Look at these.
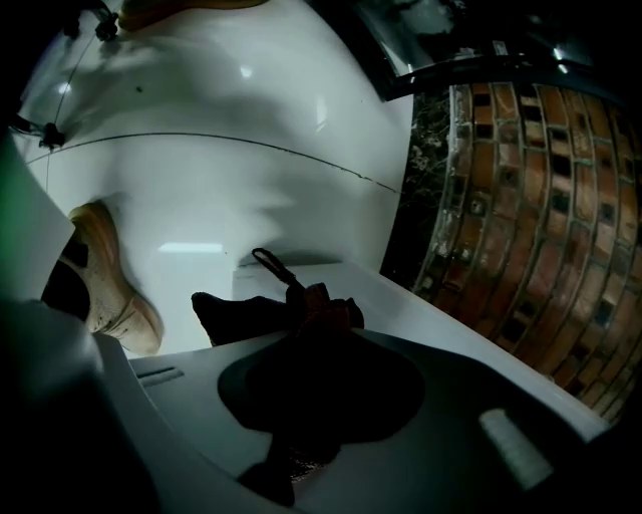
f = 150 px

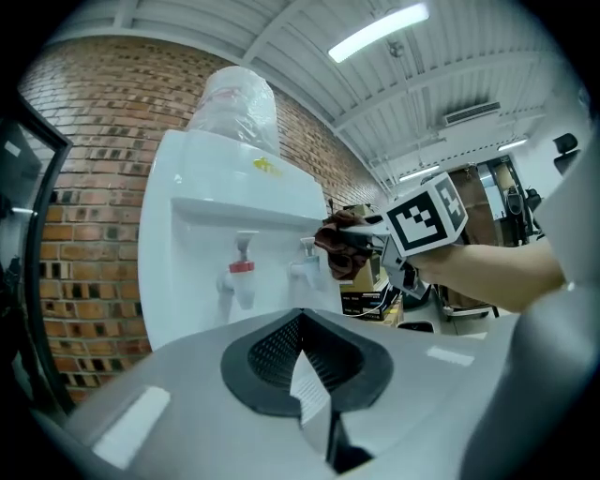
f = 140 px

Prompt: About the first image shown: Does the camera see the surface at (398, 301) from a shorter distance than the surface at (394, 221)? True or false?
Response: True

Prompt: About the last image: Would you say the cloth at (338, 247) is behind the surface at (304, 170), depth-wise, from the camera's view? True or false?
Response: False

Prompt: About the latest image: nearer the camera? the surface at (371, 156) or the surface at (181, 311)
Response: The surface at (181, 311), by the look of it.

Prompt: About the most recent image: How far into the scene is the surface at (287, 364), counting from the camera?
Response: Somewhere near 8.1 centimetres.

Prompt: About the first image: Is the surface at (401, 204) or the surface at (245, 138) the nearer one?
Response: The nearer one is the surface at (245, 138).

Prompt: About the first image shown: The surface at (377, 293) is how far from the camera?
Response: Around 22.6 centimetres.

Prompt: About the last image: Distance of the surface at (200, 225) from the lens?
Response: The surface at (200, 225) sits about 14.6 centimetres away.

